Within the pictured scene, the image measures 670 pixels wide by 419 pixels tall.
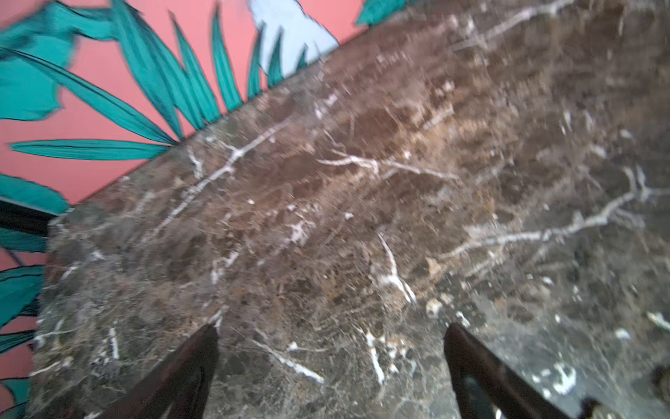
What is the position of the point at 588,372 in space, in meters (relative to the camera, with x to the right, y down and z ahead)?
(0.202, 0.123, 0.182)

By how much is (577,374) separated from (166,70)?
1.825 ft

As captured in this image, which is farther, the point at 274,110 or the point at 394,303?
the point at 274,110

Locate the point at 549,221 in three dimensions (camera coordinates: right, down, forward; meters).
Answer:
(0.213, 0.017, 0.225)

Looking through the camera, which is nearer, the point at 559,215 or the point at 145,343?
the point at 559,215

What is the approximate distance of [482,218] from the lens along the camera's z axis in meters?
0.241

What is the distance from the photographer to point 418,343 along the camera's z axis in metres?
0.216

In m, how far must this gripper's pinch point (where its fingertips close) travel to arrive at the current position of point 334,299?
0.161

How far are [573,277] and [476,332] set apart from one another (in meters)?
0.095

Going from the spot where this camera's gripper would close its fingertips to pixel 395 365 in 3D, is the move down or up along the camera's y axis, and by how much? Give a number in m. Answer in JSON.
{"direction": "down", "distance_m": 0.088}

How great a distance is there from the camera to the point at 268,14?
35.2 centimetres

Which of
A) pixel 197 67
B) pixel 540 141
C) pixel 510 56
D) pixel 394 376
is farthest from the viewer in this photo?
pixel 197 67

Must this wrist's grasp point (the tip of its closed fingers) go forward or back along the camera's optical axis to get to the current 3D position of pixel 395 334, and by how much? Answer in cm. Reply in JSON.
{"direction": "forward", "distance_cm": 12.9}

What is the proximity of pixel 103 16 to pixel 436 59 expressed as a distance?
42.6cm

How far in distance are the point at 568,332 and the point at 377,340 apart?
0.156m

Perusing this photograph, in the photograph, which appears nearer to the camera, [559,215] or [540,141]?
[559,215]

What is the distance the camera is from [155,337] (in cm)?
28.4

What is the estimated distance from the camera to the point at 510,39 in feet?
1.024

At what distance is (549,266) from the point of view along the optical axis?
0.697 feet

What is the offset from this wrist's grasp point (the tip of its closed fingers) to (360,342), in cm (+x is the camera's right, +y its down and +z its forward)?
(3.3, 7.6, 13.4)

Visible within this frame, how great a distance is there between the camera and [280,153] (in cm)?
33.9

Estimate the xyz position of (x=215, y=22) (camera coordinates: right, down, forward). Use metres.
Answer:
(-0.159, -0.237, 0.332)

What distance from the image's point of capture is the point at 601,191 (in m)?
0.224

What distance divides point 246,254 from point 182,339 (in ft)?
0.377

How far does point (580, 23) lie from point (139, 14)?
55.4 centimetres

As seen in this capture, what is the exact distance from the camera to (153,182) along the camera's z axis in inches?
15.13

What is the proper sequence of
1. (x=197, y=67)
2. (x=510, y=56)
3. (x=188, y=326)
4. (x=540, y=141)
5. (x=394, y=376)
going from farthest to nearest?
(x=197, y=67) > (x=510, y=56) > (x=188, y=326) > (x=540, y=141) > (x=394, y=376)
